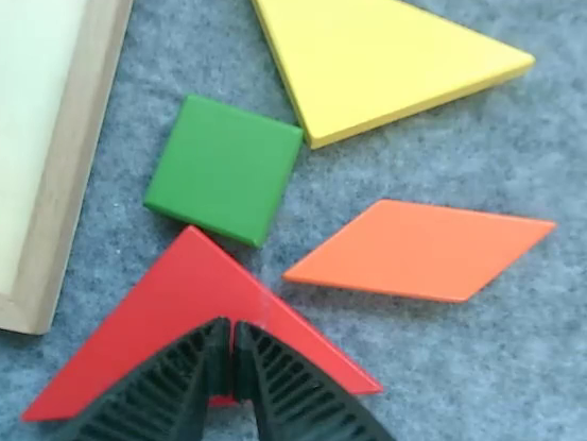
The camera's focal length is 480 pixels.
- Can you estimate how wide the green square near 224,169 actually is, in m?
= 0.036
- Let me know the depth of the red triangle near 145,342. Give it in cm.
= 12.7
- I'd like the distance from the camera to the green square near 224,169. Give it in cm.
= 13.3
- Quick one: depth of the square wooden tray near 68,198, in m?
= 0.132
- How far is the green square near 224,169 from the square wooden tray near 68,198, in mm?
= 44
